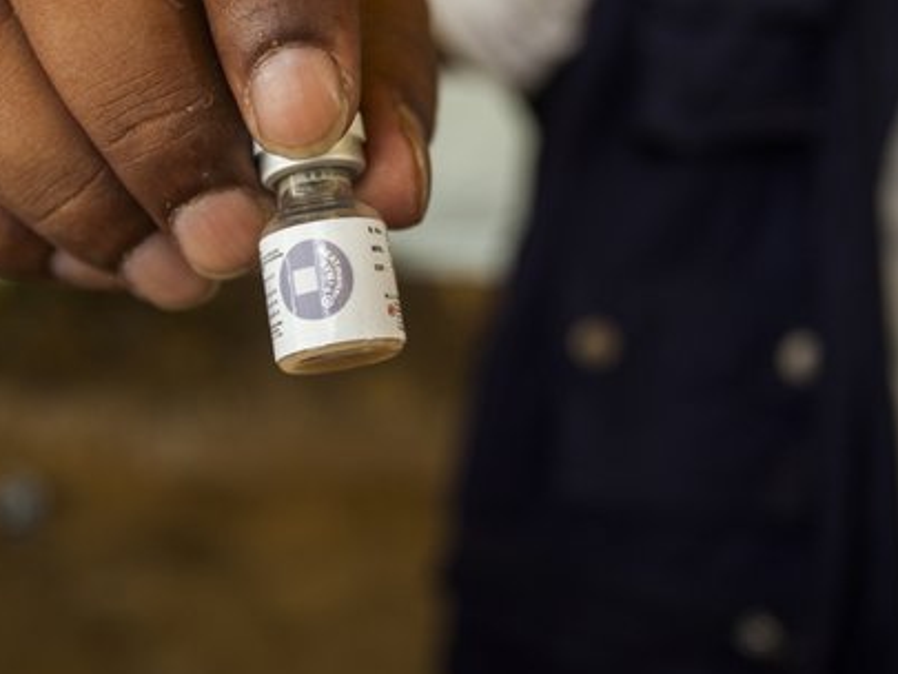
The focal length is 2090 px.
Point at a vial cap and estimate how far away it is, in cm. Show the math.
Location: (329, 158)
Opposite edges: (258, 171), (366, 140)
Size in the image = sqrt((366 - 258)**2 + (171 - 140)**2) = 112 px
Physical size ~ 1.4 cm
Depth = focal length * physical size / size in the image = 2090 * 1.4 / 112 = 26.1 cm
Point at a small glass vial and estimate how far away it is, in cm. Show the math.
Location: (327, 264)
Opposite edges: (313, 158), (340, 369)
Size in the image = sqrt((340 - 313)**2 + (369 - 158)**2) = 213 px
Physical size ~ 2.6 cm
Depth = focal length * physical size / size in the image = 2090 * 2.6 / 213 = 25.5 cm
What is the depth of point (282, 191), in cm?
26.0
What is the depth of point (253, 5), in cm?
25.0
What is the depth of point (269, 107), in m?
0.249
